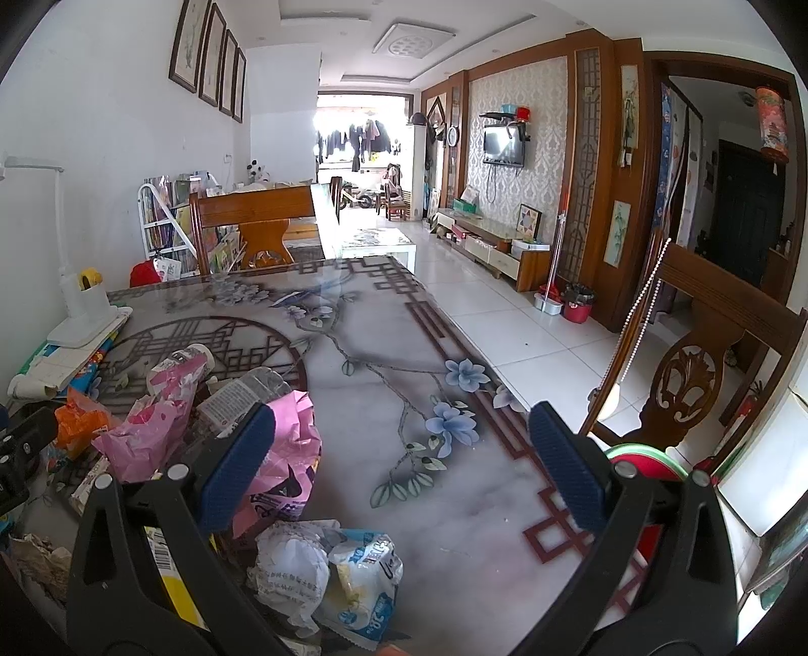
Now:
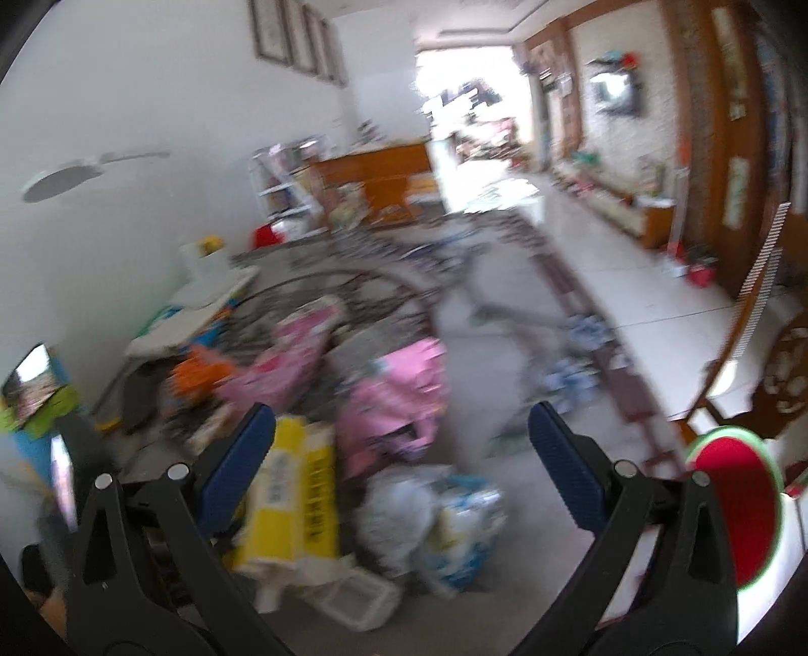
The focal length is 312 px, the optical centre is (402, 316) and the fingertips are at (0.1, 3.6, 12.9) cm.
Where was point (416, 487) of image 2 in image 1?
[307, 544]
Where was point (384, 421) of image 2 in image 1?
[264, 476]
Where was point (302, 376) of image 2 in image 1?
[177, 429]
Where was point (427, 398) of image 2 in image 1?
[303, 453]
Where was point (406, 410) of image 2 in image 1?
[284, 465]
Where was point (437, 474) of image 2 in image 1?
[325, 529]
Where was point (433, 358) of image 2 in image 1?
[308, 409]
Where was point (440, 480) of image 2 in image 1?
[331, 534]
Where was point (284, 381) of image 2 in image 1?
[159, 435]
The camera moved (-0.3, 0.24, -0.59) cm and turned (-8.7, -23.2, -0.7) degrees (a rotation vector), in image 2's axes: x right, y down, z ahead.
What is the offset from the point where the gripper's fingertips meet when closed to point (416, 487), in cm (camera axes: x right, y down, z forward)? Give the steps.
Match in image 1: (307, 544)
Lens distortion: too large to triangulate
Estimated depth ~ 17.5 cm
Right of the camera ~ 0.9 cm
Down from the camera ~ 10.8 cm
Offset = (right, down, depth) - fingertips = (0.9, 10.8, 17.5) - (0.1, 3.6, 12.9) = (0.8, 7.2, 4.6) cm
Would the fingertips close on that exact spot? no
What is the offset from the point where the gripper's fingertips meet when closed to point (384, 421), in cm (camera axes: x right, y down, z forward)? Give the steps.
Match in image 1: (264, 476)
Lens distortion: too large to triangulate
Estimated depth ~ 18.3 cm
Right of the camera ~ -1.1 cm
Down from the camera ~ 6.4 cm
Offset = (right, down, depth) - fingertips = (-1.1, 6.4, 18.3) - (0.1, 3.6, 12.9) = (-1.2, 2.8, 5.4) cm
Would the fingertips close on that exact spot? no
